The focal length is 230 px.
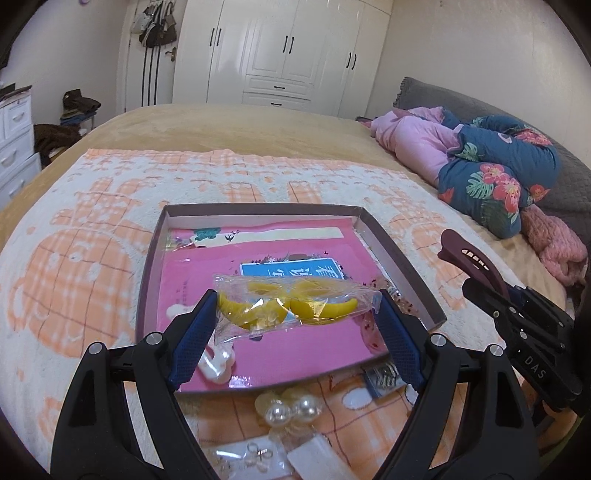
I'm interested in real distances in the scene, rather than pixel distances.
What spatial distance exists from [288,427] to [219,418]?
55mm

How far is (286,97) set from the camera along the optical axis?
2.256 m

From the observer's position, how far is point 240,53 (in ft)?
5.879

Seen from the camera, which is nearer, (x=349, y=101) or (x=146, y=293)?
(x=146, y=293)

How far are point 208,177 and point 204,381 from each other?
36.1 cm

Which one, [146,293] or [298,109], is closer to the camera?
[146,293]

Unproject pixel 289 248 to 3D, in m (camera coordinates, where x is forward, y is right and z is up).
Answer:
(0.301, -0.008, -0.018)

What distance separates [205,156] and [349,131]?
1.009m

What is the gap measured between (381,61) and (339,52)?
0.581 metres

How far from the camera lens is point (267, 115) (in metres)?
1.115

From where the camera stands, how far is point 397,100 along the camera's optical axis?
5.756 ft

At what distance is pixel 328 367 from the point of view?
183 mm

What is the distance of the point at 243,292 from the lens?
103mm

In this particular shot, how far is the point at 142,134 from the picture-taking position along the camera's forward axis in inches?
23.30

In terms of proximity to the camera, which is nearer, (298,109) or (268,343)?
(268,343)

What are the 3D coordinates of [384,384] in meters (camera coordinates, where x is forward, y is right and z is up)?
(0.157, 0.078, -0.131)

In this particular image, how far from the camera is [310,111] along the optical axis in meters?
2.428
